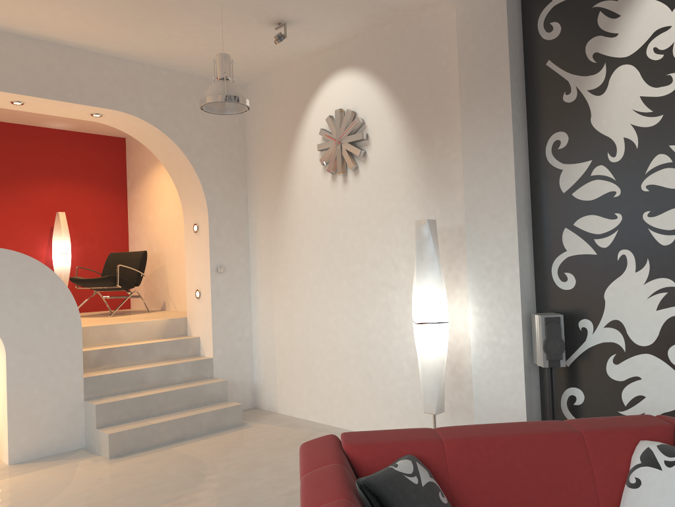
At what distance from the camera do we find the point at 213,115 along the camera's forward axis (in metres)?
6.13

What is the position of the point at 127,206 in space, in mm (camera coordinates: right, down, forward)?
(-3070, -689, 8548)

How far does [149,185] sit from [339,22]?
421 centimetres

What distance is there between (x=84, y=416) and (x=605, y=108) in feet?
15.5

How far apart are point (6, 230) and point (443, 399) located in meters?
6.08

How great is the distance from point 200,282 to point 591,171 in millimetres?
3993

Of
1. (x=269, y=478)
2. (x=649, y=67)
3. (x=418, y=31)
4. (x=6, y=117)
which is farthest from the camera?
(x=6, y=117)

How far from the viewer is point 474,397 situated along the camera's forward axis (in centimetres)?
410

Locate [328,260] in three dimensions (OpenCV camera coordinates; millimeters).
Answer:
(-83, 65, 5460)

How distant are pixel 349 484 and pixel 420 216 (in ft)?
9.51

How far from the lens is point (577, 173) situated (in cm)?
376

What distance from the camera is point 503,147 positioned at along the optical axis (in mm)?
3916

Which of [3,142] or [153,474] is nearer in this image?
[153,474]

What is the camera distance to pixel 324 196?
18.0 feet

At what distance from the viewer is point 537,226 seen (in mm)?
3962

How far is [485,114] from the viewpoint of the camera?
4.02 metres

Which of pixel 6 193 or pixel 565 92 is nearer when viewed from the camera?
pixel 565 92

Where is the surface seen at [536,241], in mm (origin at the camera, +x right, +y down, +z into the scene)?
(1350, -83, 3971)

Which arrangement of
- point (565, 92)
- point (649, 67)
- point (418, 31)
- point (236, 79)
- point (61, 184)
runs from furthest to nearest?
point (61, 184) → point (236, 79) → point (418, 31) → point (565, 92) → point (649, 67)

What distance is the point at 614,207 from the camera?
3596 mm

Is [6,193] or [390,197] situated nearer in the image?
[390,197]

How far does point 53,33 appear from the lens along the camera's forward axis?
192 inches

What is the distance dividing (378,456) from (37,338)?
11.9 ft
